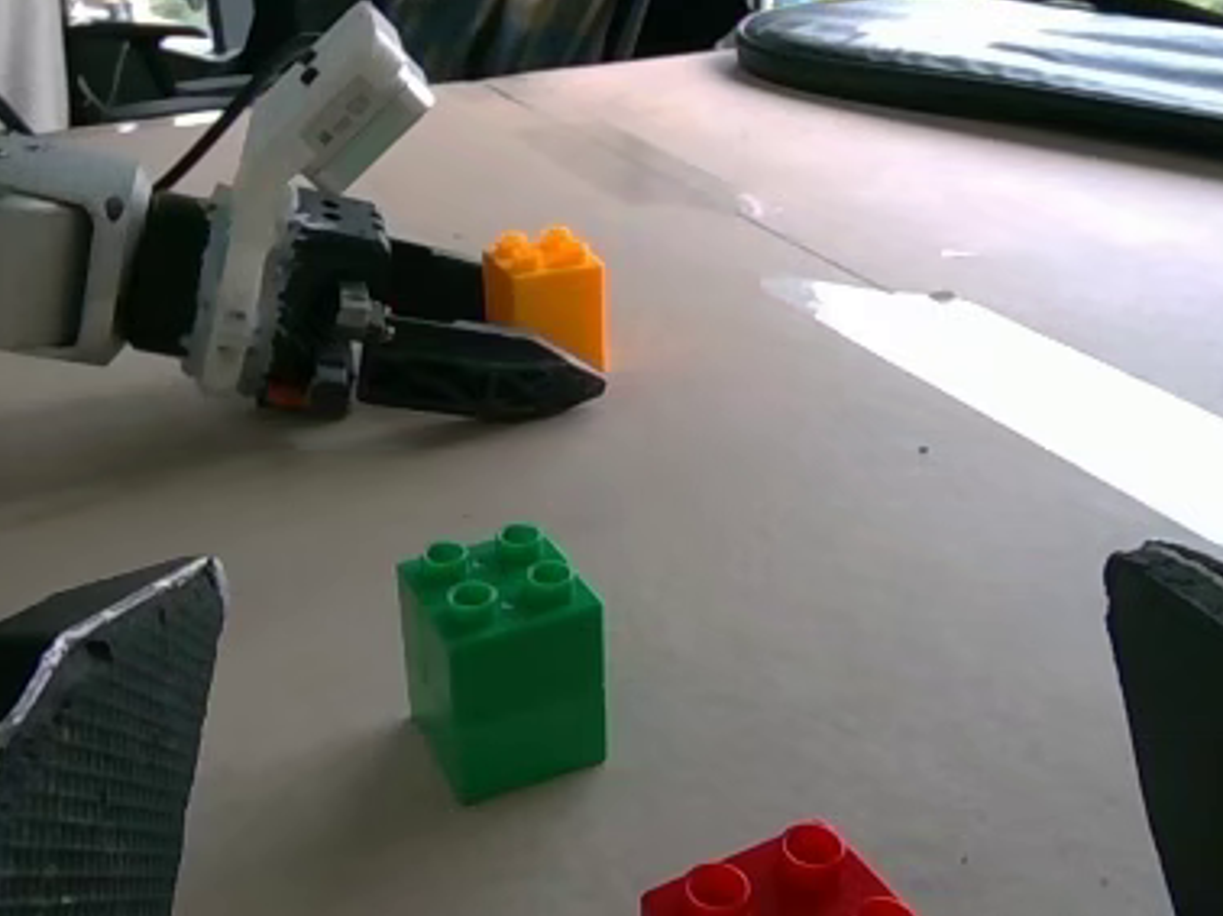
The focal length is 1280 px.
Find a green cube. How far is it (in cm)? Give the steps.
Position in the image: (503, 636)
Opposite edges: (480, 545), (534, 782)
Apparent size = sqrt((534 - 480)^2 + (782 - 545)^2) = 243 px
Physical size: about 4.7 cm
Depth = focal length * physical size / apparent size = 1280 * 4.7 / 243 = 24.8 cm
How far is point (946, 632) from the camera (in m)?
0.277
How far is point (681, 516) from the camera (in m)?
0.327
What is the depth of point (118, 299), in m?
0.355
